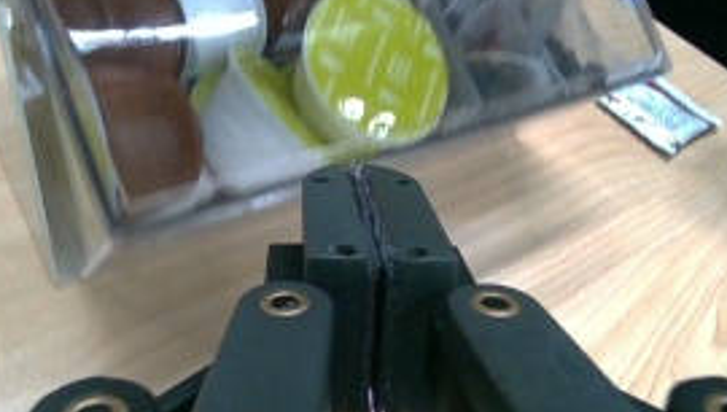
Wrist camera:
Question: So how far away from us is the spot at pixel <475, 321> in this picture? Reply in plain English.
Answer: The spot at pixel <475, 321> sits about 2.9 inches away.

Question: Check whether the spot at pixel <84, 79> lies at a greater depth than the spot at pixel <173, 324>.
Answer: nope

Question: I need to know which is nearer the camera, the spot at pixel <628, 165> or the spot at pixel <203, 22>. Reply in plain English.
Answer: The closer one is the spot at pixel <203, 22>.

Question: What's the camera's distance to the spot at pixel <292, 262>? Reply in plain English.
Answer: Roughly 3.9 inches.

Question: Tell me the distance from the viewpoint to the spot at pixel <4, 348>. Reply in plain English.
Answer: Its depth is about 7.2 inches.

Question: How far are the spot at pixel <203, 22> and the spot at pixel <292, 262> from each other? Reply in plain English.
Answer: Best guess: 4.7 inches.

